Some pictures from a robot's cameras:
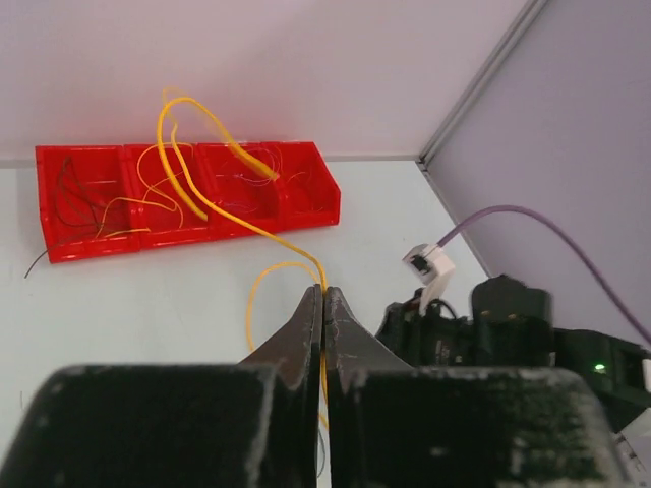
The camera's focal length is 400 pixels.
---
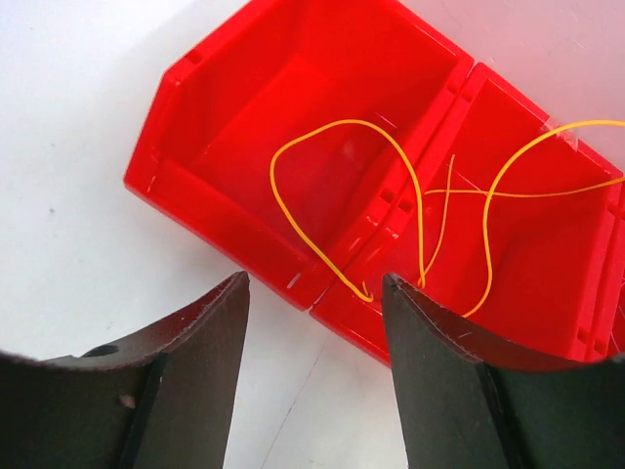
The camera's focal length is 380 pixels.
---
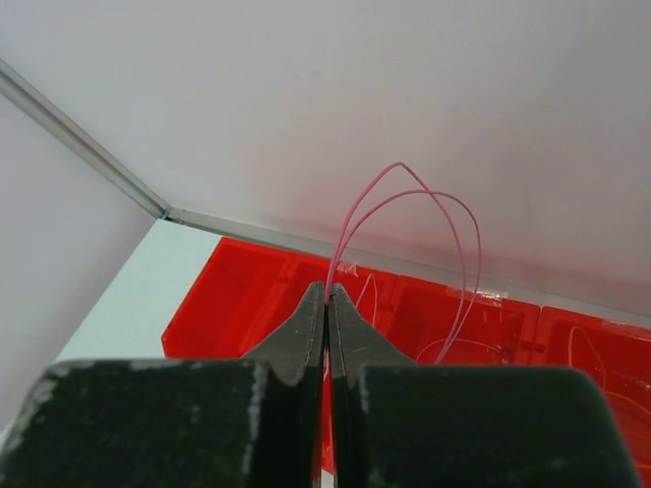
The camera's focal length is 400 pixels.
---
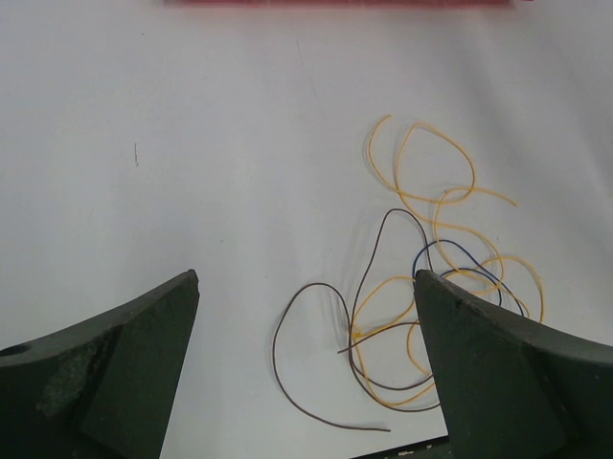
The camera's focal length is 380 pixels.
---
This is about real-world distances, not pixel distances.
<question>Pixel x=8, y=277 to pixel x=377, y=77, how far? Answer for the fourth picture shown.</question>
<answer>Roughly 43.5 cm in a straight line.</answer>
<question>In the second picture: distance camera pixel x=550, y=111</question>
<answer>Estimated at 29.9 cm.</answer>
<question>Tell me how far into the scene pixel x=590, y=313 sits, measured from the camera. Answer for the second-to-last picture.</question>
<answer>Roughly 36.9 cm from the viewpoint.</answer>
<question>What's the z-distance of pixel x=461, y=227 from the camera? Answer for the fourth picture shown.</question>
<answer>42.2 cm or so.</answer>
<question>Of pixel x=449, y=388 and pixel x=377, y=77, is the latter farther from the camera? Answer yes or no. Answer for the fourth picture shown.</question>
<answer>yes</answer>
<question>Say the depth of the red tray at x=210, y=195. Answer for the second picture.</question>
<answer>It's roughly 19.6 cm from the lens.</answer>
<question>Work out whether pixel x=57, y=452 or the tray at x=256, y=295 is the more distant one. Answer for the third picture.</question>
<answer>The tray at x=256, y=295.</answer>
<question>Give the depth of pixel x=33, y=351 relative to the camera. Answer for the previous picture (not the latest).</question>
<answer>Its depth is about 64.2 cm.</answer>
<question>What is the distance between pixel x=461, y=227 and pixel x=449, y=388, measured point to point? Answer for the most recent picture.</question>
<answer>I get 33.8 cm.</answer>
